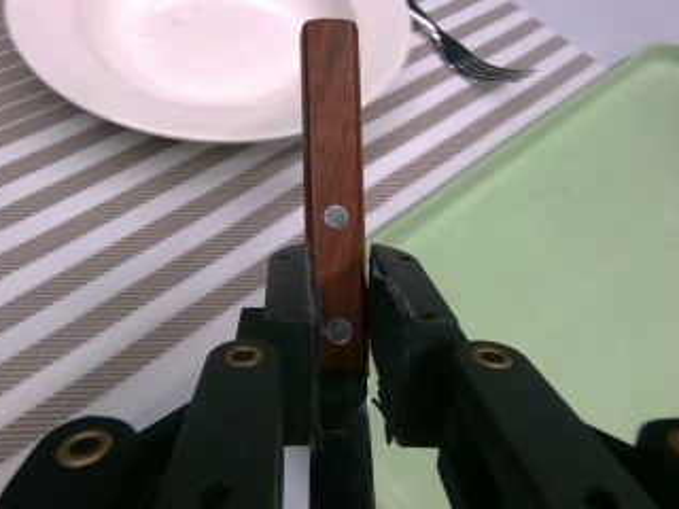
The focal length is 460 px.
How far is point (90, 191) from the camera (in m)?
0.217
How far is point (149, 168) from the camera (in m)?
0.227
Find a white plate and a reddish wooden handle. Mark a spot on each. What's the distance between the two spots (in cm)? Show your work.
White plate: pixel (179, 68), depth ≈ 25.6 cm
Reddish wooden handle: pixel (332, 109), depth ≈ 10.0 cm
Difference in the image plane ≈ 10.3 cm
Depth difference = 25.6 - 10.0 = 15.6 cm
Straight-line distance = sqrt(difference in the image plane^2 + depth difference^2) = sqrt(10.3^2 + 15.6^2) = 18.7 cm
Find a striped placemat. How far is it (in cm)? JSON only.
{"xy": [66, 238], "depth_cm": 20.4}
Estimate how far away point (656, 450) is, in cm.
5.4
